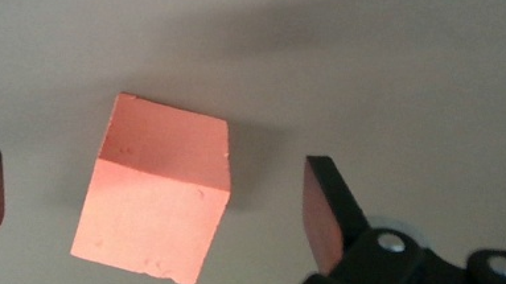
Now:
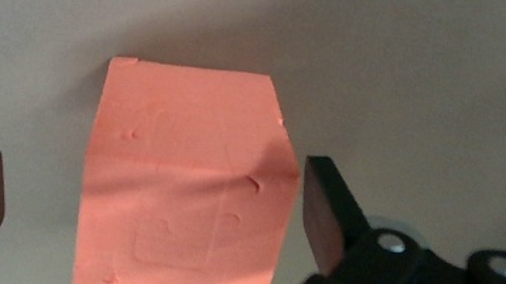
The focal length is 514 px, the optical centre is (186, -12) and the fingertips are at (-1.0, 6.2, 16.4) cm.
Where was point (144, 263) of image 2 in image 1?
[123, 237]
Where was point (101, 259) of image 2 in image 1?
[95, 231]
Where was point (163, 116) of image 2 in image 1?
[149, 140]
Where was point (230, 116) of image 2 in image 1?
[193, 146]
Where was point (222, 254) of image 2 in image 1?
[175, 237]
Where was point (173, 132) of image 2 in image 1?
[154, 152]
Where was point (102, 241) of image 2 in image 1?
[97, 220]
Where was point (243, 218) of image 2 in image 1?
[191, 215]
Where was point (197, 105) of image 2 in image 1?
[173, 135]
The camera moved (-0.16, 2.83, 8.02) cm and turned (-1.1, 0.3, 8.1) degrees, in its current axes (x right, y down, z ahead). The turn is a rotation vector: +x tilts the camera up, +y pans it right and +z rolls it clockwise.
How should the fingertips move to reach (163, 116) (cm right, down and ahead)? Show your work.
Same point in image 1: (149, 140)
Lens distortion: small
With the camera's turn undone = (149, 140) rotated by (1.1, -0.3, -8.1) degrees = (167, 133)
Shift in y = 133 - 116 = 17 px
Pixels from centre = 133 - (-12) = 145 px
Depth = (focal length · move down - pixels from centre · move ahead) / shift = (514 · 2.83 - 145 · 8.02) / 17 = (1454.62 - 1162.9) / 17 = 291.72 / 17 = 17.2 cm
Right of the camera = (x - centre x) · depth / focal length = (163 - 186) · 17.2 / 514 = -0.8 cm
Down from the camera = (y - centre y) · depth / focal length = (116 - (-12)) · 17.2 / 514 = 4.3 cm
Offset = (right, down, depth) - fingertips = (-0.8, 4.3, 17.2) - (-1.0, 6.2, 16.4) = (0.2, -1.9, 0.8) cm
Would the fingertips close on that exact spot? no
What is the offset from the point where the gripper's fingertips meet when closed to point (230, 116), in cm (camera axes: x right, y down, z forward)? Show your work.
Same point in image 1: (193, 146)
Lens distortion: small
With the camera's turn undone = (193, 146) rotated by (1.1, -0.3, -8.1) degrees = (212, 133)
Shift in x = 212 - 230 = -18 px
Pixels from centre = 212 - 186 = 26 px
Depth = (focal length · move right - pixels from centre · move ahead) / shift = (514 · (-0.16) - 26 · 8.02) / (-18) = (-82.24 - 208.52) / (-18) = -290.76 / (-18) = 16.2 cm
Right of the camera = (x - centre x) · depth / focal length = (230 - 186) · 16.2 / 514 = 1.4 cm
Down from the camera = (y - centre y) · depth / focal length = (116 - (-12)) · 16.2 / 514 = 4.0 cm
Offset = (right, down, depth) - fingertips = (1.4, 4.0, 16.2) - (-1.0, 6.2, 16.4) = (2.4, -2.2, -0.2) cm
Would the fingertips close on that exact spot? no
